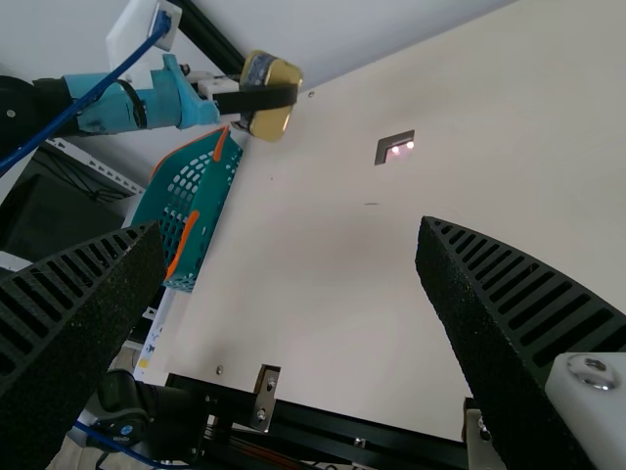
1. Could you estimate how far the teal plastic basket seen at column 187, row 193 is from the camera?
39.7 in or so.
